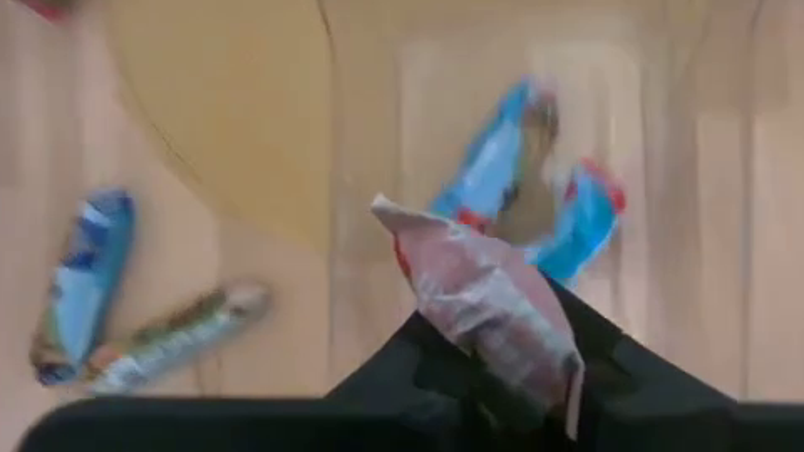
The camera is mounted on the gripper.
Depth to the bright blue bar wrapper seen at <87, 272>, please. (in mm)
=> 317
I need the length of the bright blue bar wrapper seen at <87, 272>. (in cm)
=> 12.6
